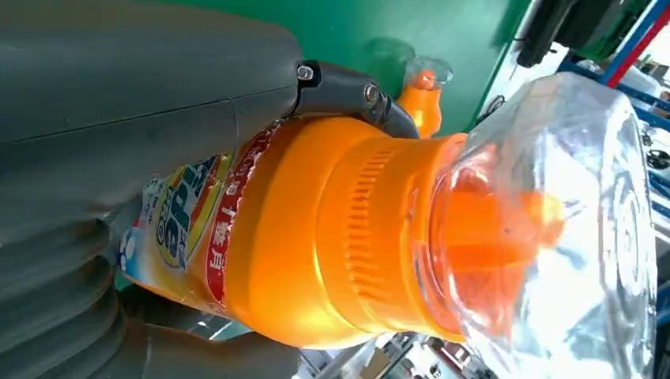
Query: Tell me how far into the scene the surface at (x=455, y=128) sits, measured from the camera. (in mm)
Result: 675 millimeters
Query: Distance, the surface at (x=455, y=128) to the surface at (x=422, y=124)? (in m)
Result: 0.286 meters
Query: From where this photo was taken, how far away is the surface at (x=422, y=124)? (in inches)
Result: 16.6 inches
